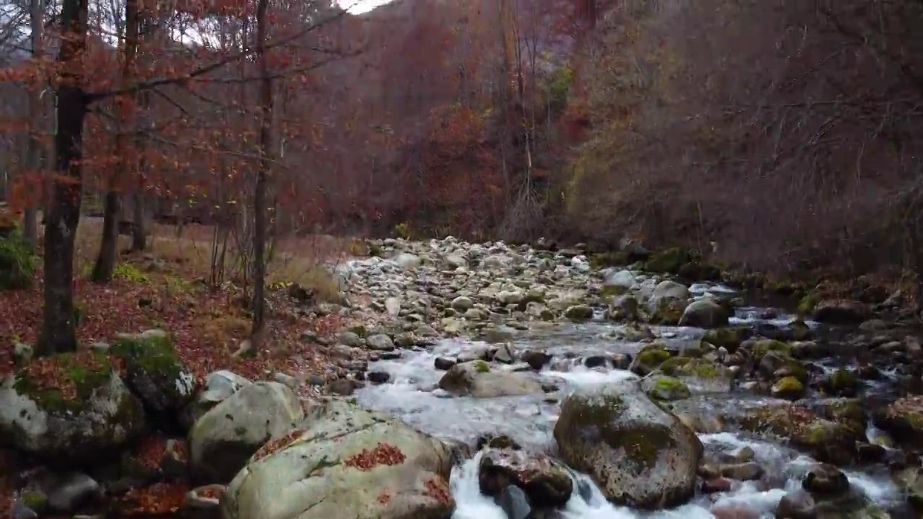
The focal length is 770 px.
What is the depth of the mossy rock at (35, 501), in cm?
590.2
